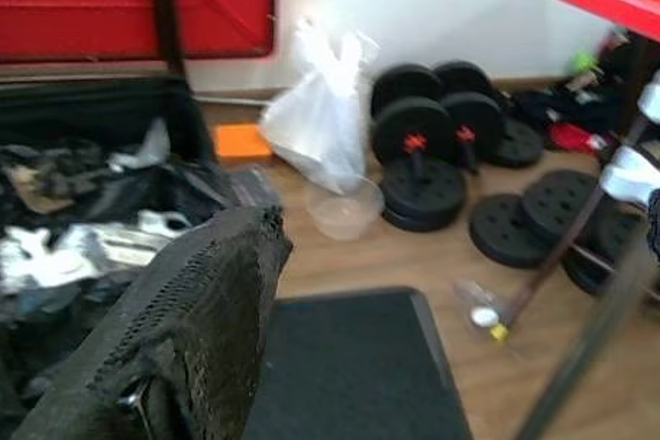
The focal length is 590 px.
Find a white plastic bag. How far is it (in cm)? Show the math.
Position in the image: (313, 125)
Opposite edges: (305, 176), (335, 54)
Apparent size = sqrt((335 - 305)^2 + (176 - 54)^2) = 126 px
Physical size: about 28.7 cm
Distance from the camera = focal length * physical size / apparent size = 590 * 28.7 / 126 = 134.4 cm
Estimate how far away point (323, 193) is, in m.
1.33
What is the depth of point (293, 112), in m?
1.36
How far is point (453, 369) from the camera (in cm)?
102.5
